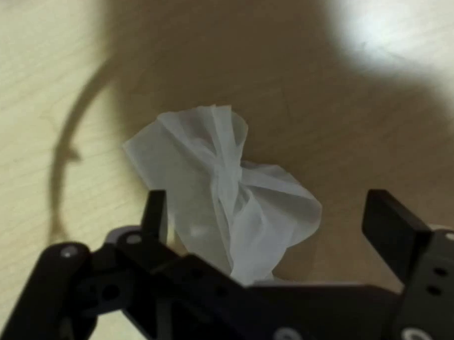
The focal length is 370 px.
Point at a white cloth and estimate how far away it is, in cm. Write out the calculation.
Position in the image: (245, 212)
Opposite edges: (156, 120), (281, 256)
Apparent span = √((281 - 156)² + (256 - 120)²) = 185 px
Real span ≈ 11.3 cm
Depth = focal length · real span / apparent span = 370 · 11.3 / 185 = 22.6 cm
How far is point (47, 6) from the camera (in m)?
0.250
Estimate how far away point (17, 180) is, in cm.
25.7
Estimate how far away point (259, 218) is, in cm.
21.6
